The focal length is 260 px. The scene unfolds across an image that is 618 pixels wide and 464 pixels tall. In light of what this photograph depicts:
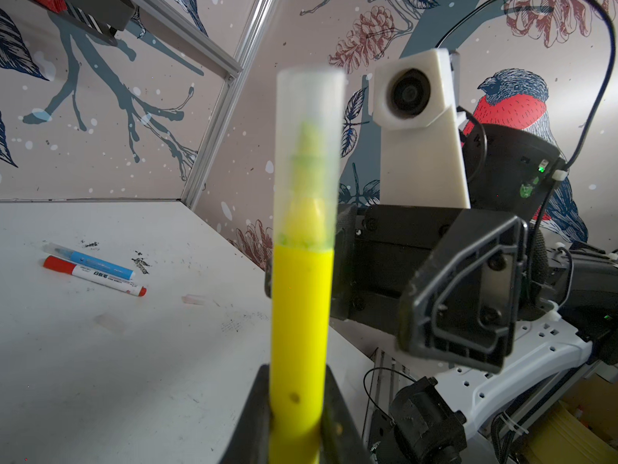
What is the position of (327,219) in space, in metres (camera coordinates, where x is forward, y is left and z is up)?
(0.062, -0.004, 0.003)

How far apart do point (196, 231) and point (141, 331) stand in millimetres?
357

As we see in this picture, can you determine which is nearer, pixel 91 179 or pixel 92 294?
pixel 92 294

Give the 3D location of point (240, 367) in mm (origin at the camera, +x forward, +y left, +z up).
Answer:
(421, 113, -206)

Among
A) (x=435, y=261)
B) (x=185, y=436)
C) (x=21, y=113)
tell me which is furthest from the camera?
(x=21, y=113)

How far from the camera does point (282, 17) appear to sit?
0.694m

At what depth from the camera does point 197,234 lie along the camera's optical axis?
69.5 centimetres

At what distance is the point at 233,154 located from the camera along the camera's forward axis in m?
0.796

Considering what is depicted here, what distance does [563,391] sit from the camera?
0.562 metres

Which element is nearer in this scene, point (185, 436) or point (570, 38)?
point (185, 436)

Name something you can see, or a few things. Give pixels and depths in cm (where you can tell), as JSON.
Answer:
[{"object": "translucent cap", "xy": [307, 161]}, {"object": "white-barrelled pen", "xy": [100, 277], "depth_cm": 39.6}]

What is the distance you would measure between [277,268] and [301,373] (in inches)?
1.00

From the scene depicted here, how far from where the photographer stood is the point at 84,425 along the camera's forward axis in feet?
0.849

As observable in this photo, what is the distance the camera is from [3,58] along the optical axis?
378mm

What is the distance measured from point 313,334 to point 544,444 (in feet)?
2.631

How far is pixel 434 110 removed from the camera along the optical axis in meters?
0.133

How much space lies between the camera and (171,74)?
61.3 centimetres

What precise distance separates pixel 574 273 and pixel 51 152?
32.57 inches
